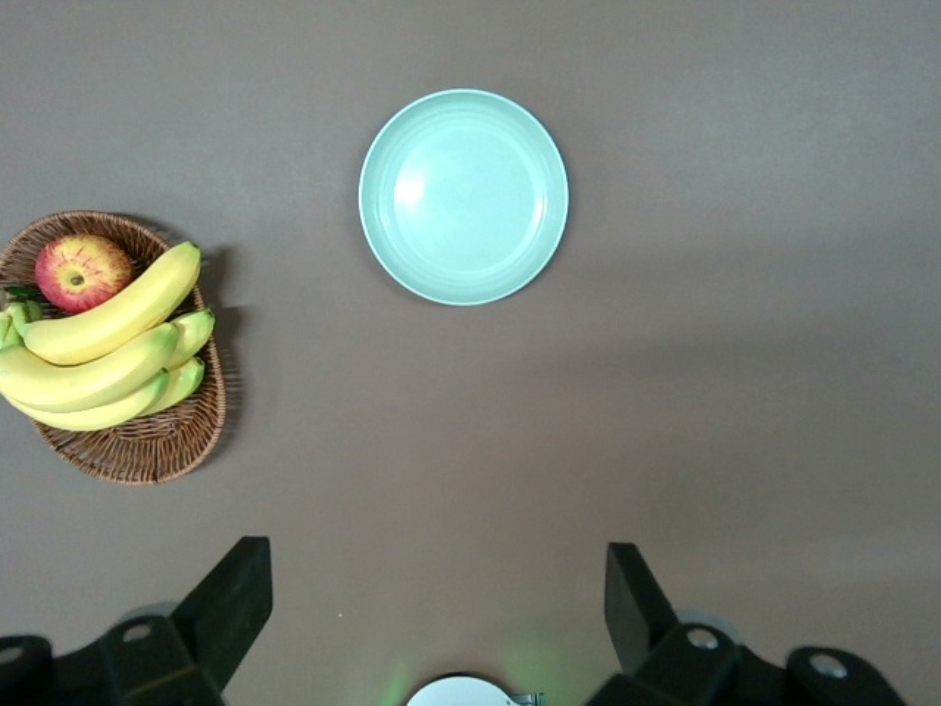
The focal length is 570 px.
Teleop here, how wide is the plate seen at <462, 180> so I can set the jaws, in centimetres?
Around 19.9 centimetres, I'd say.
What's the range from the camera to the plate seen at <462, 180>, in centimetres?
55.6 centimetres.
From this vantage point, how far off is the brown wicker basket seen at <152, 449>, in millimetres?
Approximately 599 millimetres.
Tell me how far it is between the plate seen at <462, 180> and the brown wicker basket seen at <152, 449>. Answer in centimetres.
It comes to 42.9 centimetres.
